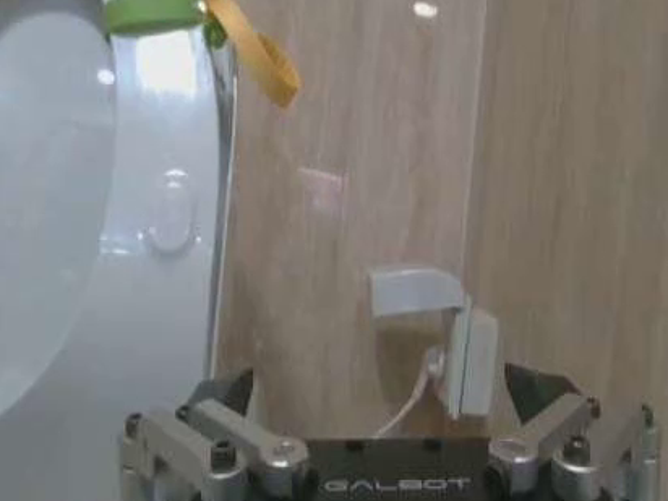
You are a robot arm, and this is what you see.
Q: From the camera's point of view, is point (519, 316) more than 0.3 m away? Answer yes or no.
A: Yes.
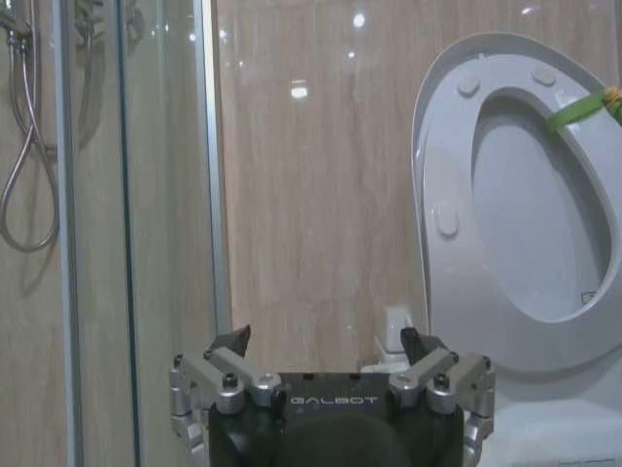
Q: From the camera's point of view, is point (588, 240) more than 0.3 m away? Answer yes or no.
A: Yes.
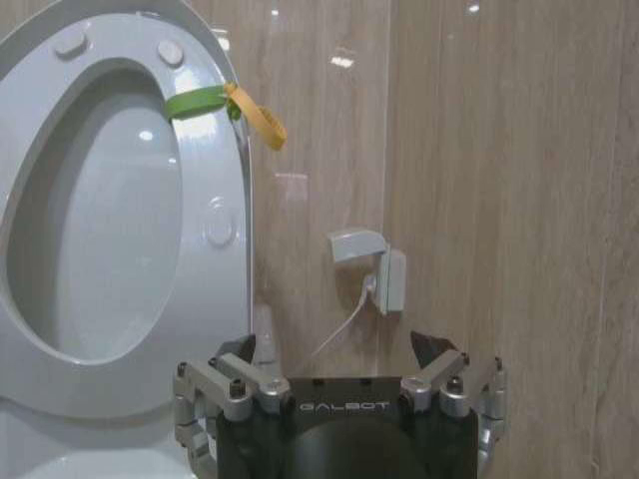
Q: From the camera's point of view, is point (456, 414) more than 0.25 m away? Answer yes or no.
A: No.
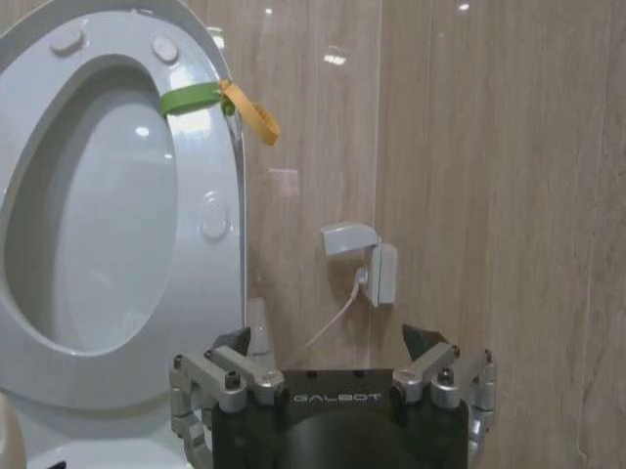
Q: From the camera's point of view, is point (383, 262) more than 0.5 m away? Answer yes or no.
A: Yes.
